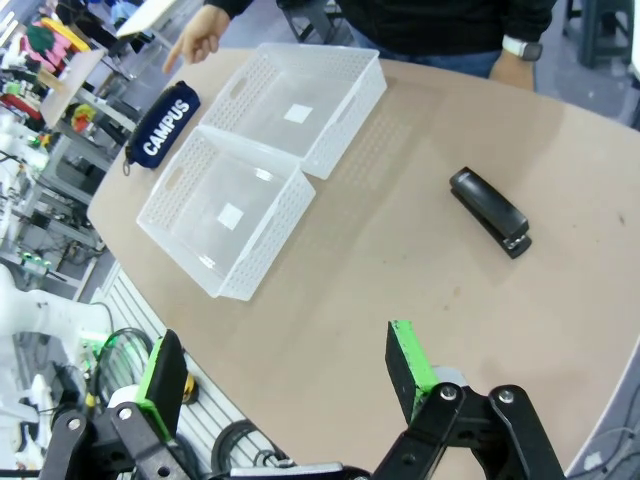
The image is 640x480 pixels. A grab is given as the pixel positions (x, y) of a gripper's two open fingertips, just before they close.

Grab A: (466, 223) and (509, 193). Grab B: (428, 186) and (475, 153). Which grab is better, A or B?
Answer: A

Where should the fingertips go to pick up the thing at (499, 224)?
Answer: [[470, 222], [504, 194]]

